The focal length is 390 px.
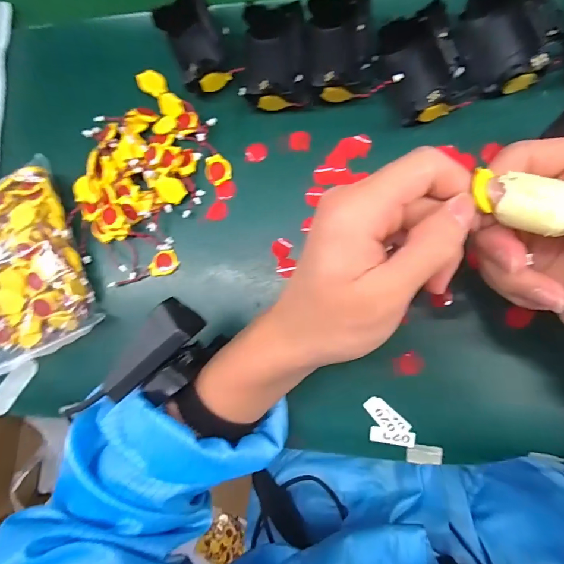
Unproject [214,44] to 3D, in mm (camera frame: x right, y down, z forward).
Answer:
(-54, -193, 313)

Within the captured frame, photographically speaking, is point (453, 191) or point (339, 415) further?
point (339, 415)

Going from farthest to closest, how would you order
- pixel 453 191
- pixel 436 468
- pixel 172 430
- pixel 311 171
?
1. pixel 436 468
2. pixel 311 171
3. pixel 172 430
4. pixel 453 191

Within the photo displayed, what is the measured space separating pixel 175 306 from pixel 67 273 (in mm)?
136

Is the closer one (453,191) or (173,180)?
(453,191)

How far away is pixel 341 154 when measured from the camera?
1.000ft

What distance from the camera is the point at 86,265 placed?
1.101 ft

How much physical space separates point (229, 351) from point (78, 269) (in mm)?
171

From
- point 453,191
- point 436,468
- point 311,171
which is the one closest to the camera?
point 453,191

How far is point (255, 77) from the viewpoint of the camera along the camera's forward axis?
0.31 metres

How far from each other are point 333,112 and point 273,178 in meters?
0.07

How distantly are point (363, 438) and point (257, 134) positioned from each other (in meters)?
0.25

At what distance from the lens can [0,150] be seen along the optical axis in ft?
1.20

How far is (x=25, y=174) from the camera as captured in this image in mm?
327

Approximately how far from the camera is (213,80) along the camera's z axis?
31.1 cm

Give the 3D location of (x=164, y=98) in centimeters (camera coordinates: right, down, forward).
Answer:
(-9.8, -15.3, 32.4)

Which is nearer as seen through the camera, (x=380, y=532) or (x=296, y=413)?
(x=296, y=413)

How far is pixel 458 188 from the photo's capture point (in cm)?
17.4

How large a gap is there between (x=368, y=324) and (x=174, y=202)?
0.684ft

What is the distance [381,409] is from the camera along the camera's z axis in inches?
11.21

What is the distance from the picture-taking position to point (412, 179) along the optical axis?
166mm

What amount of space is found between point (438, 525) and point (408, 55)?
1.396 ft

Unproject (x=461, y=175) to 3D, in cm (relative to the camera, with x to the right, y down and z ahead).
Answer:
(8.1, -4.8, 17.3)
